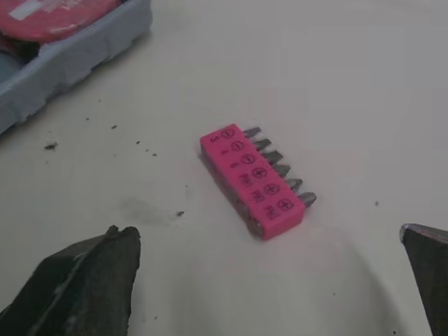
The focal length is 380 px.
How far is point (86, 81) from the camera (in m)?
0.190
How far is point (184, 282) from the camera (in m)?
0.125
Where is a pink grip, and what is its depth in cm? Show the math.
Position in the image: (271, 206)
Edges: (232, 195), (269, 165)
Span in pixels = √((269 - 232)² + (195 - 165)²) = 48 px
Physical span ≈ 1.8 cm
Depth = focal length × physical span / span in pixels = 380 × 1.8 / 48 = 14.2 cm
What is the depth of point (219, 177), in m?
0.146
